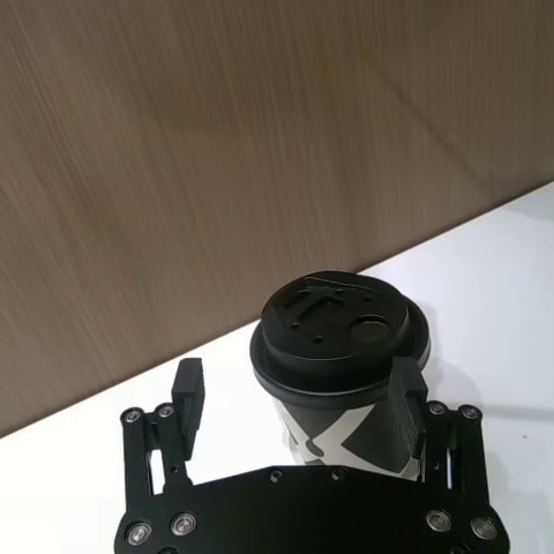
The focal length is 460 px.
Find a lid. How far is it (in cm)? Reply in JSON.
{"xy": [331, 331], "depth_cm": 20.9}
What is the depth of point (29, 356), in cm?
34.6
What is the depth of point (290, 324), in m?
0.220
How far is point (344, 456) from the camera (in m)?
0.232
